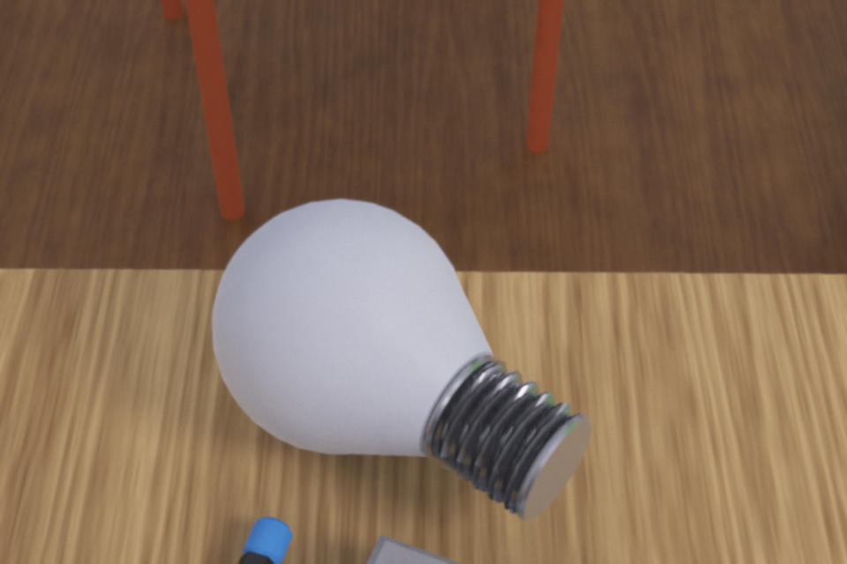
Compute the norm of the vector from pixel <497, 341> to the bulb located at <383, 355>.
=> 6.5 centimeters.
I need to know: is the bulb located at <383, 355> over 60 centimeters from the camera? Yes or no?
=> No.
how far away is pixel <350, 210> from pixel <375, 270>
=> 1.8 centimeters.
